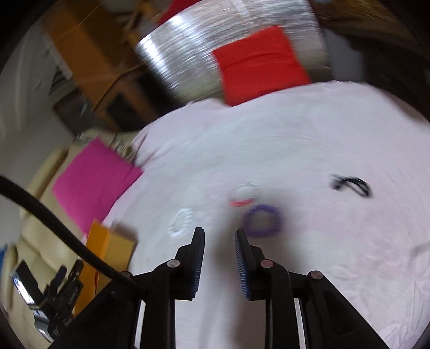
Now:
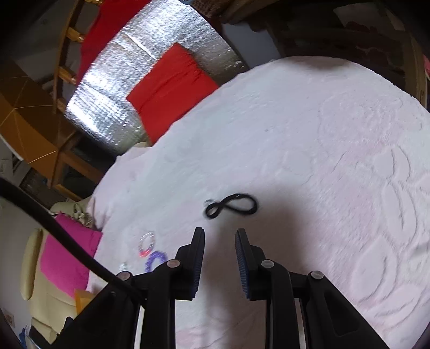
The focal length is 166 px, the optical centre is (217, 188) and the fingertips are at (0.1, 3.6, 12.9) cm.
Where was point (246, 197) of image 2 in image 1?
[363, 184]
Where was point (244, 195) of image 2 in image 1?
[362, 181]
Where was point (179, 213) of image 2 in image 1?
[297, 175]
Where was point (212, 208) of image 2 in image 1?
[337, 182]
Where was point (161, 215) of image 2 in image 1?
[268, 171]
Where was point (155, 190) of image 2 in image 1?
[252, 146]
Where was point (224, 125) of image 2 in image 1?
[335, 119]
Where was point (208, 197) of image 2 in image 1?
[332, 172]
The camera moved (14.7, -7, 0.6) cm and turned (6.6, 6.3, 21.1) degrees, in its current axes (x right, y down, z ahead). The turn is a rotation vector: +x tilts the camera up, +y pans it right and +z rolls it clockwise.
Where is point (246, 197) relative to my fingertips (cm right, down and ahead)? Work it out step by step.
Same point in image 1: (363, 184)
Lens distortion: too large to triangulate
Depth by eye ≈ 19.1 cm
Right of the camera = (x − centre x) × depth / focal length = (246 − 217) × 19.1 / 166 = 3.3 cm
Down from the camera = (y − centre y) × depth / focal length = (197 − 188) × 19.1 / 166 = 1.0 cm
Offset = (right, down, depth) − fingertips = (3.3, 1.0, 19.1) − (0.1, 3.6, 12.9) = (3.2, -2.6, 6.2) cm
Would closing now pinch that exact spot? no
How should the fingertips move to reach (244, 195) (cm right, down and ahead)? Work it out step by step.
Same point in image 1: (362, 181)
Lens distortion: too large to triangulate
Depth by eye ≈ 19.1 cm
Right of the camera = (x − centre x) × depth / focal length = (244 − 217) × 19.1 / 166 = 3.1 cm
Down from the camera = (y − centre y) × depth / focal length = (195 − 188) × 19.1 / 166 = 0.8 cm
Offset = (right, down, depth) − fingertips = (3.1, 0.8, 19.1) − (0.1, 3.6, 12.9) = (3.0, -2.8, 6.2) cm
Would closing now pinch that exact spot? no
